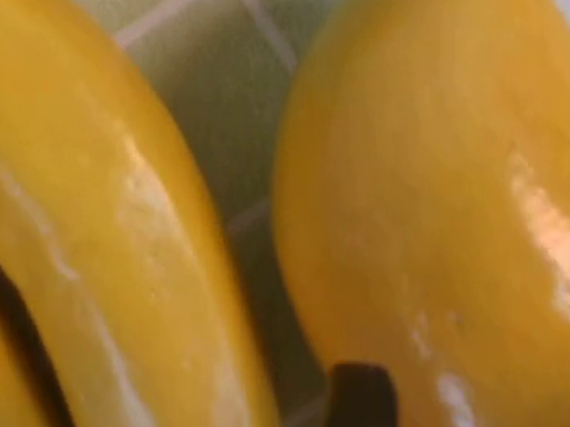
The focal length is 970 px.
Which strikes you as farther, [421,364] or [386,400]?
[421,364]

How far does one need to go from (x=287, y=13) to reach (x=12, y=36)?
1.97 inches

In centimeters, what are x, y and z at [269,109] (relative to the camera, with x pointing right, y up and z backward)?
(-0.3, 1.9, -17.6)

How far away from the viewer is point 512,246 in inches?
5.46

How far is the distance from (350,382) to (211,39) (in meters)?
0.09

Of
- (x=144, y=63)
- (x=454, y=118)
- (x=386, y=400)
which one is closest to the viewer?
(x=386, y=400)

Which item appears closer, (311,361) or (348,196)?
(348,196)

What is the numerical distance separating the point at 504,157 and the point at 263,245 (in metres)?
0.06

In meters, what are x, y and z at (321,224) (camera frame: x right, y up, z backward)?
(0.005, -0.002, -0.146)

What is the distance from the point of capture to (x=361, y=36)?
0.475 ft

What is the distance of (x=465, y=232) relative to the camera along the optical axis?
0.455ft

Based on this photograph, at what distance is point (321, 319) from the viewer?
0.15 meters

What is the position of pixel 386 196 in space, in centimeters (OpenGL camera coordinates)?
(1.5, 0.2, -14.0)

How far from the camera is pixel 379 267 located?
14.2 cm

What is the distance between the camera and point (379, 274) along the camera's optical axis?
0.14 metres

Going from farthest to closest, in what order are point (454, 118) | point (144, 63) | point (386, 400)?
point (144, 63), point (454, 118), point (386, 400)

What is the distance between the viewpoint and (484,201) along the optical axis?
139mm

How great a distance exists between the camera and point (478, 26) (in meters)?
0.14

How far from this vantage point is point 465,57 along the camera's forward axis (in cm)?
14.0

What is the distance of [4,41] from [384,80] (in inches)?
2.19

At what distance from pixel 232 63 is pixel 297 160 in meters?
0.03

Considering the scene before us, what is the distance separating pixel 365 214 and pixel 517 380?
0.03 meters

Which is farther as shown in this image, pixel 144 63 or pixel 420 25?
pixel 144 63
